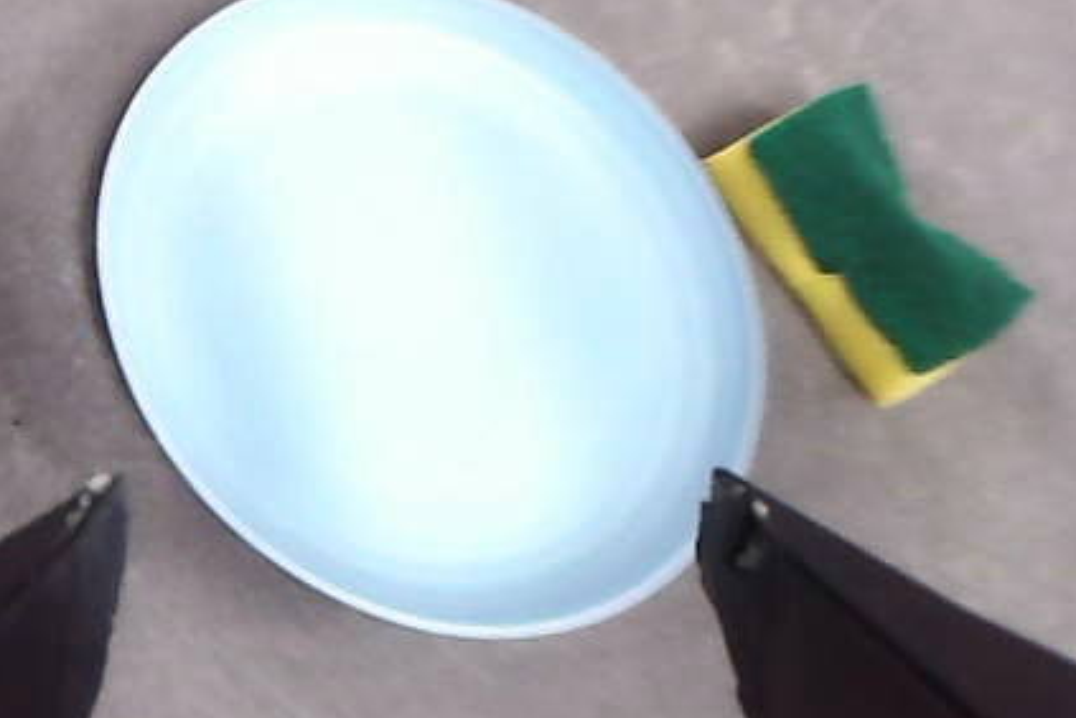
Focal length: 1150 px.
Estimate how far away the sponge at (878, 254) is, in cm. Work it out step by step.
True span ~ 10.1 cm
Edge pixels: (775, 123), (961, 359)
Apparent span = sqrt((961 - 775)**2 + (359 - 123)**2) = 300 px
Distance = focal length * true span / apparent span = 1150 * 10.1 / 300 = 38.7 cm
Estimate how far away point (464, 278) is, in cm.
35.4
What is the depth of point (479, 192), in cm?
36.9
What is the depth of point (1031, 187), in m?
0.491
